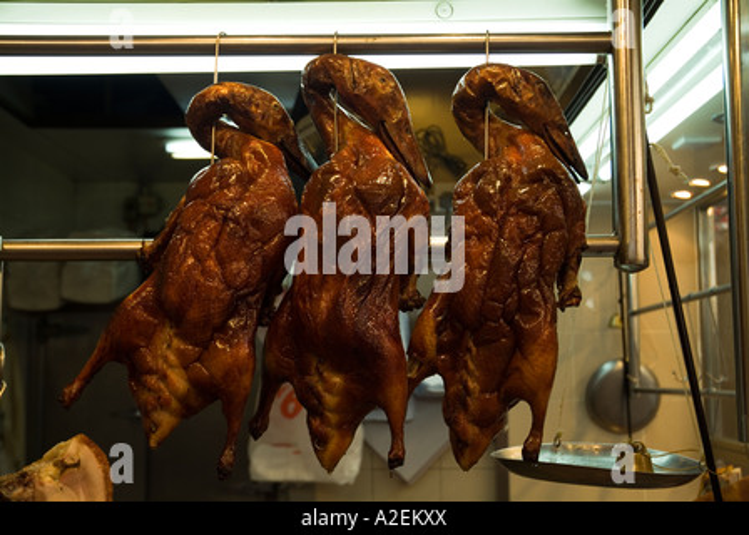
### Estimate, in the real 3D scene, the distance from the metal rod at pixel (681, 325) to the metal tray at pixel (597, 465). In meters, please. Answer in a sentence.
The 3D distance between the metal rod at pixel (681, 325) and the metal tray at pixel (597, 465) comes to 0.24 m.

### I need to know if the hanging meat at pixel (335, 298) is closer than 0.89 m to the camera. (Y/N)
N

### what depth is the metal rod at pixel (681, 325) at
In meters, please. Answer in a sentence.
From the viewpoint of this photo, the metal rod at pixel (681, 325) is 1.59 m away.

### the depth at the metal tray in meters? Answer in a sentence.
The picture puts the metal tray at a depth of 1.70 m.

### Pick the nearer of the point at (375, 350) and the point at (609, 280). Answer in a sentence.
Of the point at (609, 280) and the point at (375, 350), the one nearer the lens is the point at (375, 350).

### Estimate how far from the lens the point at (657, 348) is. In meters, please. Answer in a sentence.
The camera is separated from the point at (657, 348) by 2.50 m.

